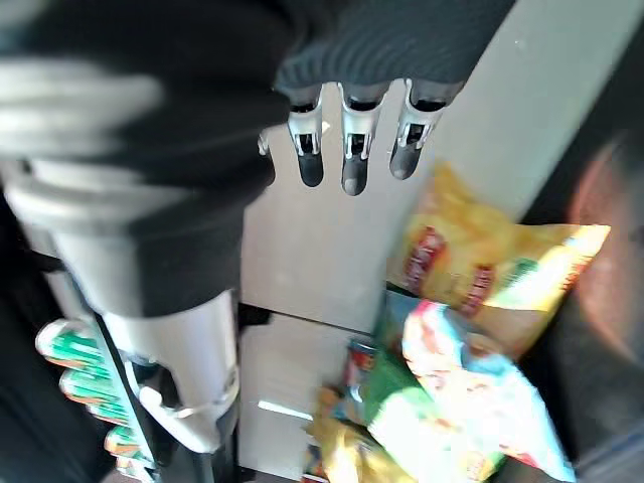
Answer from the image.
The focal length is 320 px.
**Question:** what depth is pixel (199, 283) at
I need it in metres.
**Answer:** 0.069

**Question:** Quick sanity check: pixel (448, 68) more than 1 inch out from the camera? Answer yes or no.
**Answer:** yes

